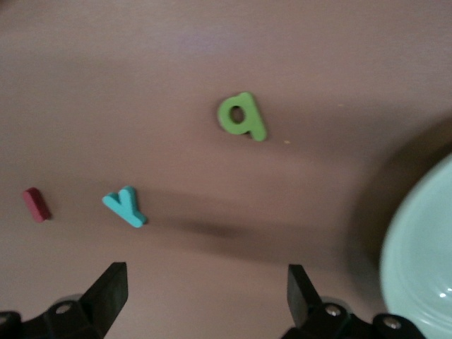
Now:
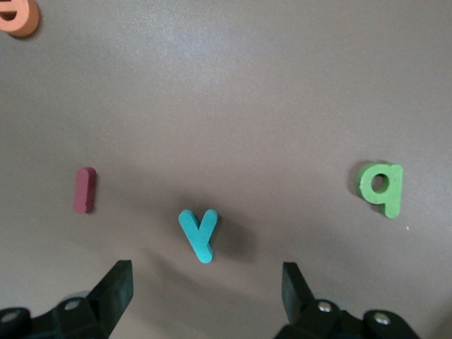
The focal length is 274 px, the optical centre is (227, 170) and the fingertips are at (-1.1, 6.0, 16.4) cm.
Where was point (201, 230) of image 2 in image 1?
[123, 204]
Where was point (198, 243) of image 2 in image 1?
[126, 215]
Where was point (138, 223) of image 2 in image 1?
[83, 214]
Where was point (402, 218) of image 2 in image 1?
[275, 136]
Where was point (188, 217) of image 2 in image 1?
[110, 198]
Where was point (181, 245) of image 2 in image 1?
[117, 220]
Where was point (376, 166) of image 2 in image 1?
[227, 101]
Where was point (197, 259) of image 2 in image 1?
[133, 227]
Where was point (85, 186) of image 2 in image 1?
[33, 202]
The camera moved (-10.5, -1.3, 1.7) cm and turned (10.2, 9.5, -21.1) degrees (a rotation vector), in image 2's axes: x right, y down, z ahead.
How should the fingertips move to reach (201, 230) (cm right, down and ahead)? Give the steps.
Match in image 1: (123, 204)
Lens distortion: small
Without the rotation = (123, 204) rotated by (-10.2, -9.5, 21.1) degrees = (49, 205)
Shift in x = 49 − 201 = -152 px
Pixels from centre = 49 − 227 = -178 px
Depth = (focal length × move right − pixels from centre × move ahead) / shift = (274 × (-10.5) − (-178) × 1.7) / (-152) = (-2877 − (-302.6)) / (-152) = -2574.4 / (-152) = 16.9 cm
Right of the camera = (x − centre x) × depth / focal length = (201 − 227) × 16.9 / 274 = -1.6 cm
Down from the camera = (y − centre y) × depth / focal length = (230 − 170) × 16.9 / 274 = 3.7 cm
From the fingertips = (right, down, depth) − fingertips = (-1.6, 3.7, 16.9) − (-1.1, 6.0, 16.4) = (-0.5, -2.3, 0.5) cm
Is that point where the fingertips would close? no
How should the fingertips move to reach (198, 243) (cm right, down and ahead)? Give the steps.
Match in image 1: (126, 215)
Lens distortion: small
Without the rotation = (126, 215) rotated by (-10.2, -9.5, 21.1) degrees = (46, 218)
Shift in x = 46 − 198 = -152 px
Pixels from centre = 46 − 227 = -181 px
Depth = (focal length × move right − pixels from centre × move ahead) / shift = (274 × (-10.5) − (-181) × 1.7) / (-152) = (-2877 − (-307.7)) / (-152) = -2569.3 / (-152) = 16.9 cm
Right of the camera = (x − centre x) × depth / focal length = (198 − 227) × 16.9 / 274 = -1.8 cm
Down from the camera = (y − centre y) × depth / focal length = (243 − 170) × 16.9 / 274 = 4.5 cm
From the fingertips = (right, down, depth) − fingertips = (-1.8, 4.5, 16.9) − (-1.1, 6.0, 16.4) = (-0.7, -1.5, 0.5) cm
Is that point where the fingertips would close? maybe
